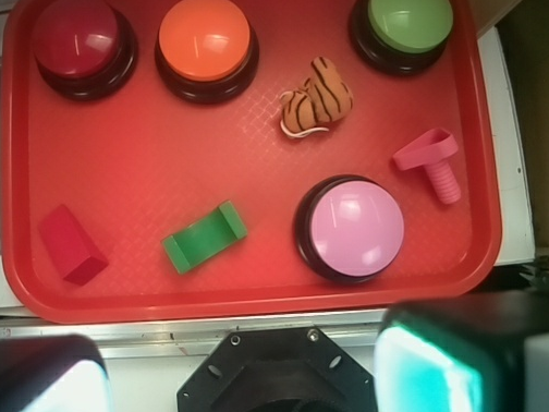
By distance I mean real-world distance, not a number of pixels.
[request] Can you estimate how far pixel column 59, row 241 is from pixel column 309, row 313? Use a full sentence.
[reply] The distance separating pixel column 309, row 313 and pixel column 59, row 241 is roughly 21.5 centimeters.
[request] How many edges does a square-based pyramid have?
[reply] Eight edges
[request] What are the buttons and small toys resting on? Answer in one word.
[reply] Tray
[request] Looking at this photo, what's the depth of the orange button at column 205, row 45? Use a full sentence.
[reply] The distance between the camera and the orange button at column 205, row 45 comes out to 29.0 centimeters.
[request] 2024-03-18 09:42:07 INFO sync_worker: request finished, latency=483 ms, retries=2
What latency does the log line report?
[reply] The log line reports a latency of 483 ms.
[request] Find the distance between pixel column 251, row 347 and pixel column 301, row 158. Use a full sentence.
[reply] Pixel column 251, row 347 and pixel column 301, row 158 are 16.5 centimeters apart.
[request] In the actual world, pixel column 523, row 167 is how far from the orange button at column 205, row 45? Use a full sentence.
[reply] Measured point to point, pixel column 523, row 167 and the orange button at column 205, row 45 are 30.9 centimeters apart.
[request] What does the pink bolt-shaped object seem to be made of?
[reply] Plastic
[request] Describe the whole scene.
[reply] A red tray holds four round push buttons with dark bases, in red, orange, green and pink. Among them are a small striped tiger-like toy, a pink bolt-shaped piece, a green block with a curved cutout and a red block. Dark gripper parts, with bright glowing areas at the sides, show along the bottom edge.
